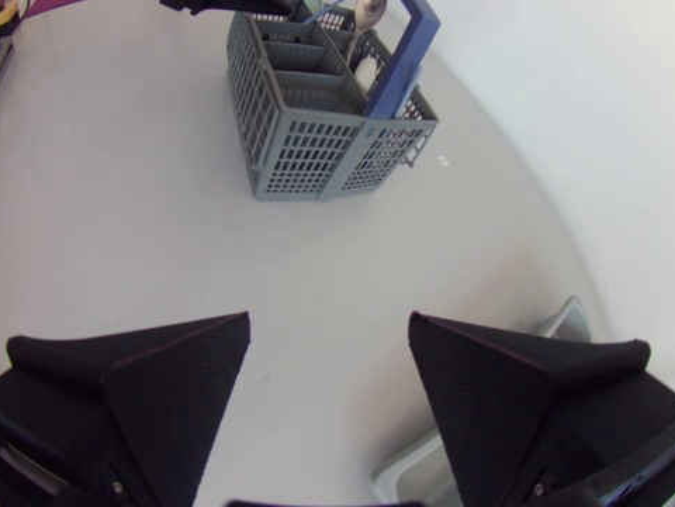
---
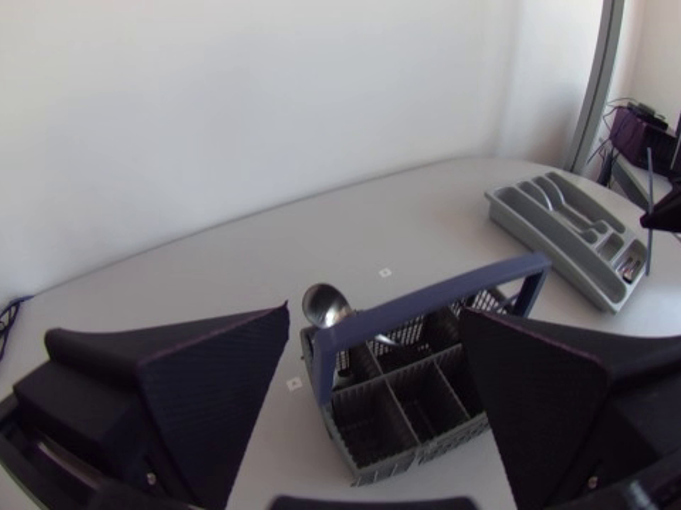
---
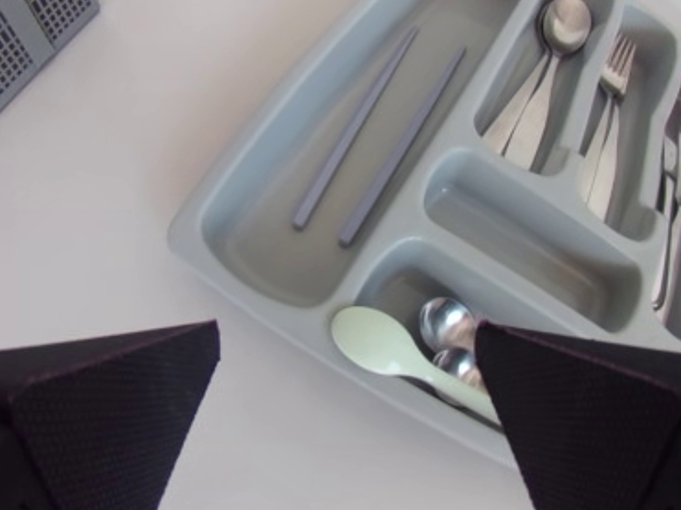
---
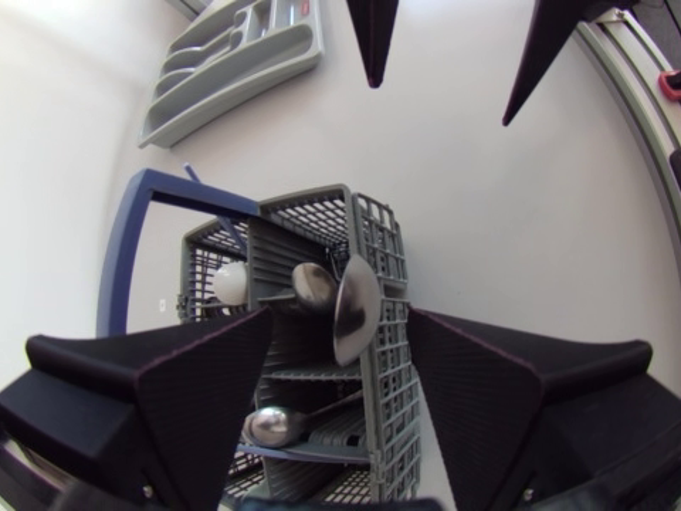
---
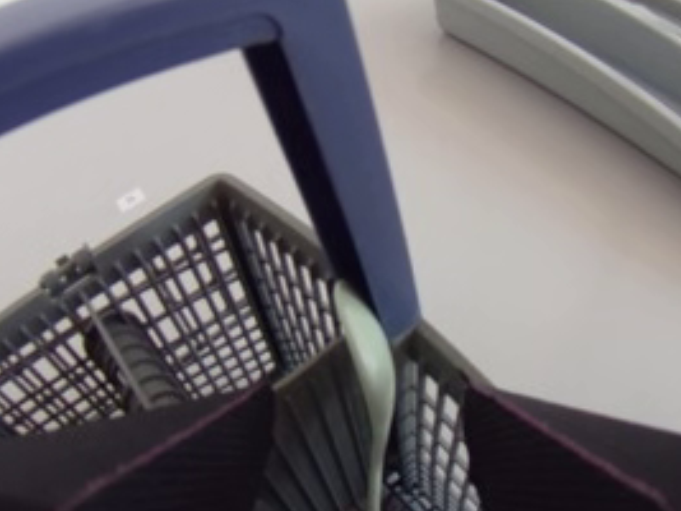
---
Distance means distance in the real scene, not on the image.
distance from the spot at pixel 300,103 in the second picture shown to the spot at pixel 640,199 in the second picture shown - 120 centimeters.
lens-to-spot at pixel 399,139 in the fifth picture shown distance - 36 centimeters.
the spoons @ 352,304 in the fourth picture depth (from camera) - 13 centimeters.
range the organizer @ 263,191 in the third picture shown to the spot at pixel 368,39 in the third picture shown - 12 centimeters.
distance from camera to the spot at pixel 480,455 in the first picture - 6 centimeters.
